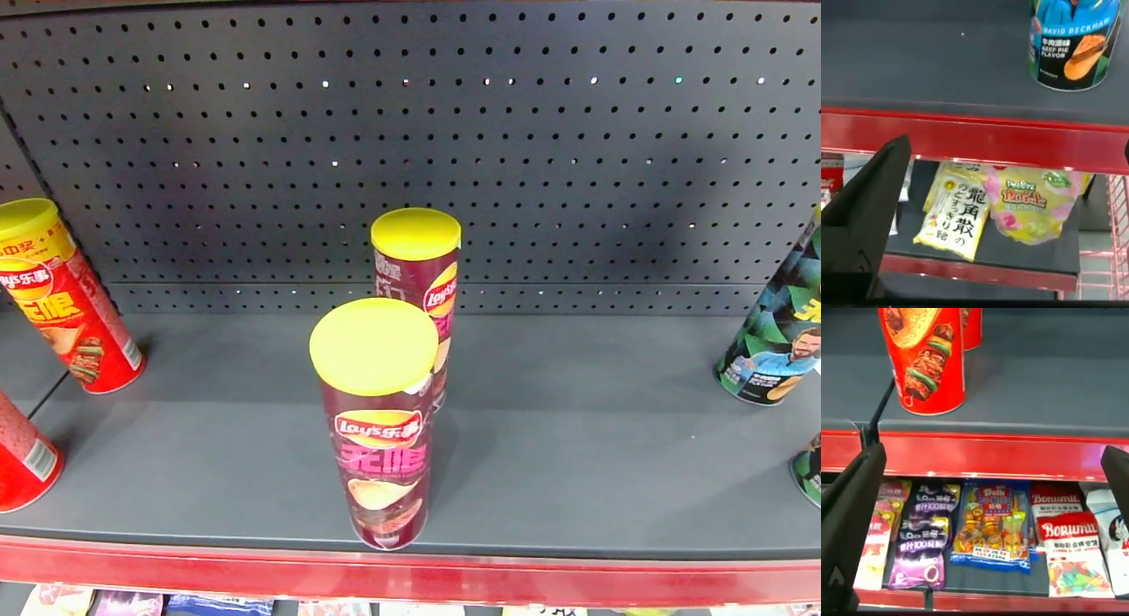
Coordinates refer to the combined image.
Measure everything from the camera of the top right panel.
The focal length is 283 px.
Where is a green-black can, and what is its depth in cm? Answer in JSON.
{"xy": [1075, 43], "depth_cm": 19.0}
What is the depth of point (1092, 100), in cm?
21.5
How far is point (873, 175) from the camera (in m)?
0.097
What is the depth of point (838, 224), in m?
0.080
